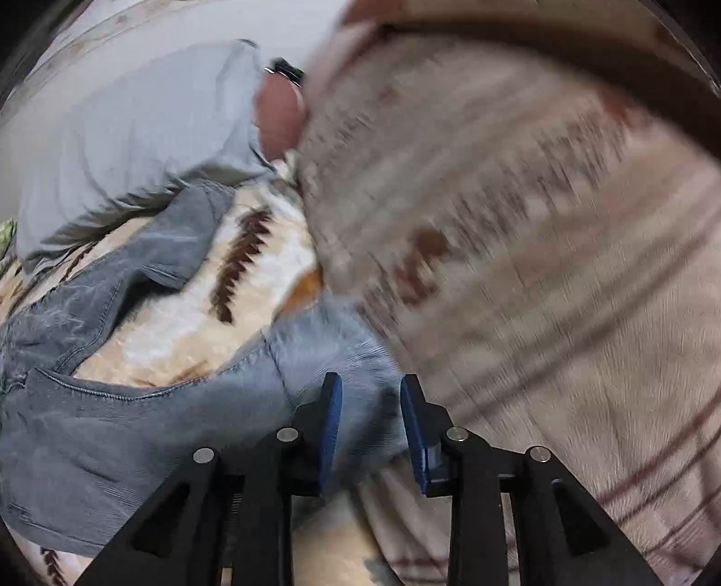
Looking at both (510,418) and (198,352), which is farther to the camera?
(198,352)

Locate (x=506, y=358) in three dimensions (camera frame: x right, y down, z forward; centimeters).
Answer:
(7.1, 3.1, 12.0)

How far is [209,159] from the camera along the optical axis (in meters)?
0.38

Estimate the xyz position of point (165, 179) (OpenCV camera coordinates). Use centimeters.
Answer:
(-32.5, -19.3, 35.7)

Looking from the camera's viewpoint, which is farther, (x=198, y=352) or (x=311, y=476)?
(x=198, y=352)

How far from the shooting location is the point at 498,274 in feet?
0.46

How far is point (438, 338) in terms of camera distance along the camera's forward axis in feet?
0.51

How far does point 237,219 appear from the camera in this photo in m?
0.38

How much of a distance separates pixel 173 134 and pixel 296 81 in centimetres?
38.8

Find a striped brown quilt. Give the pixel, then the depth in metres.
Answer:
(544,269), 0.118 metres

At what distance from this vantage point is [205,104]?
36.7cm

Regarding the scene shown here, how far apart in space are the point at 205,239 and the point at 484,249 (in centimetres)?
32.0

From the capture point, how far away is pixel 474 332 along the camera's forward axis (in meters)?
0.14

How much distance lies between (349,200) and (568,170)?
218 mm

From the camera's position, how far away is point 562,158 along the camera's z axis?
0.390ft

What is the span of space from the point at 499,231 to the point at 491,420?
0.10 meters

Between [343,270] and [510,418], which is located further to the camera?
[343,270]

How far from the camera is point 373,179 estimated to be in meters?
0.27
